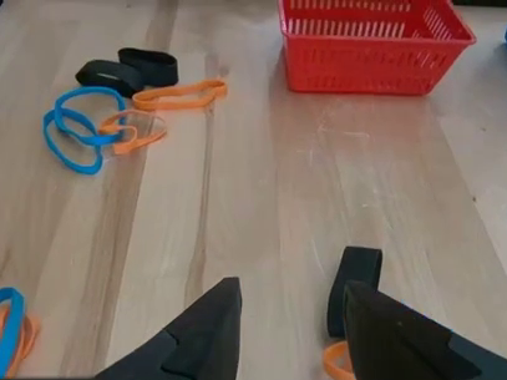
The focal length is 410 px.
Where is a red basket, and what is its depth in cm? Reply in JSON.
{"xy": [373, 50], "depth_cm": 31.5}
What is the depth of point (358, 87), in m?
0.348
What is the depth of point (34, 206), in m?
0.264
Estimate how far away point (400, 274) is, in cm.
24.7
